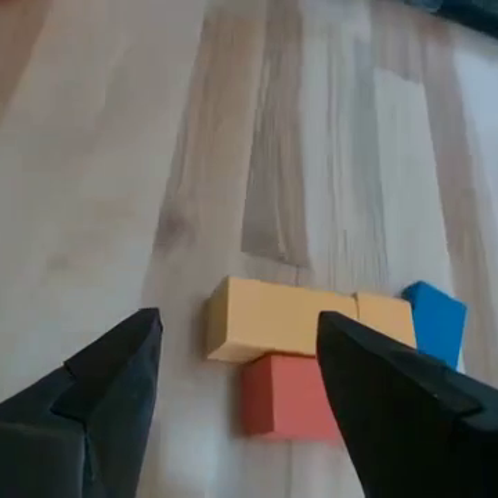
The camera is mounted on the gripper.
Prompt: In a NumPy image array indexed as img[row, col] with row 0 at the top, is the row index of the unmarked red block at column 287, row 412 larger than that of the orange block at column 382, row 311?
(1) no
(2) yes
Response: 2

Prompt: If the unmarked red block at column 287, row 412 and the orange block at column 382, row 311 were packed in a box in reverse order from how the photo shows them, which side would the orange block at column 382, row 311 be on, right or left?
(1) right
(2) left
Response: 2

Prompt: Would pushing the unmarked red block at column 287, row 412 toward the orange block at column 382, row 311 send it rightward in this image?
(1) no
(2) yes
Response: 2

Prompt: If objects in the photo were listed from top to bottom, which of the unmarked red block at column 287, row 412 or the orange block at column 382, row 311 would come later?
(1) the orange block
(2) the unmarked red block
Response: 2

